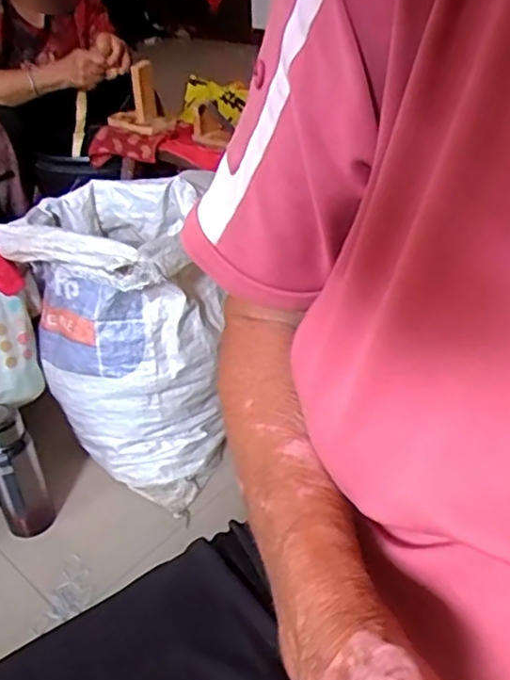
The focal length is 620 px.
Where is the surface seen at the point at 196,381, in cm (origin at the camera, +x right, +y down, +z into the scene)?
(-9.3, 6.6, 98.8)

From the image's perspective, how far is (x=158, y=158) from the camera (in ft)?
4.241

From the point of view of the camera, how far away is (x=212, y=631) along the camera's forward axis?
0.339m

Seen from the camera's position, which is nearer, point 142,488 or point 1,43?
point 142,488

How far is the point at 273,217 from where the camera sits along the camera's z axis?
12.03 inches

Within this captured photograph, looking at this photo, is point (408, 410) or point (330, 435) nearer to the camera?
point (408, 410)

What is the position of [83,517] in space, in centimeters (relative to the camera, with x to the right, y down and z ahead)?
(-27.9, 28.8, 101.7)

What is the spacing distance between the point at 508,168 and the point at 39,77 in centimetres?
138.5

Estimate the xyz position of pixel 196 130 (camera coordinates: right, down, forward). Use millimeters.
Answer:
(-119, -423, 1250)

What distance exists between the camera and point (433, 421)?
23.4 centimetres

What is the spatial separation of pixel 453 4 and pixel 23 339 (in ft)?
2.804

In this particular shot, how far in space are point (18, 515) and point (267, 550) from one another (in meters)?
0.778

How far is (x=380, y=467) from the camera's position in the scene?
25.4 cm

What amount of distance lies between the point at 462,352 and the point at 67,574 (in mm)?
863

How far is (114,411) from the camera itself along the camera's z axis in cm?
98.1

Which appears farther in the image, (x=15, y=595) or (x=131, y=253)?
(x=15, y=595)

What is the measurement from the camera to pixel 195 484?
1060mm

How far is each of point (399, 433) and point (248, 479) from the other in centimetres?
9.1

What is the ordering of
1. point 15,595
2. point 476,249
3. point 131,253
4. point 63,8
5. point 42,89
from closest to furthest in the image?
point 476,249 → point 131,253 → point 15,595 → point 42,89 → point 63,8

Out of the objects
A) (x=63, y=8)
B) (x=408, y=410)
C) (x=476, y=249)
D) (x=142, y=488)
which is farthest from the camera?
(x=63, y=8)

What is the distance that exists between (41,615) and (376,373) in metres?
0.830

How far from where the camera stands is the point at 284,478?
0.289 metres

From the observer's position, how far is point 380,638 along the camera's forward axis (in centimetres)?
21.7
